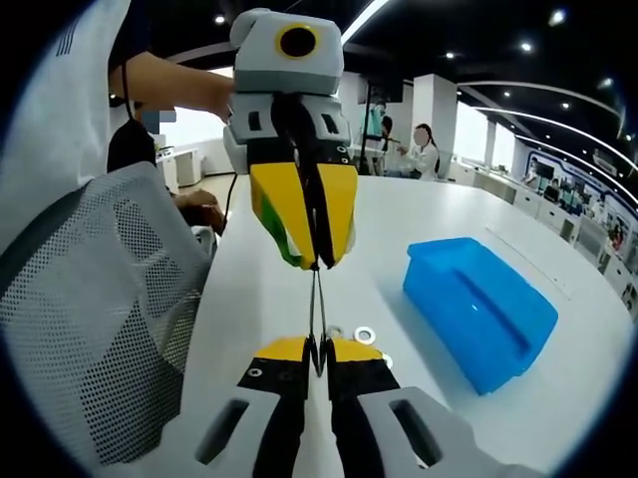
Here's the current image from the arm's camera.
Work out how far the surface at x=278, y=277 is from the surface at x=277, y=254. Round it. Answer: I'd say 5 centimeters.
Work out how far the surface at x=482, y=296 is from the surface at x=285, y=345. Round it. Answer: I'd say 24 centimeters.
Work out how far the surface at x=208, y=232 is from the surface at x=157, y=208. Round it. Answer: I'd say 53 centimeters.
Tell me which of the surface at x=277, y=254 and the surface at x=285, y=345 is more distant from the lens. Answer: The surface at x=277, y=254 is further away.
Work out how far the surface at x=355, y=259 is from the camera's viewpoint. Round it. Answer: Roughly 27 centimeters.
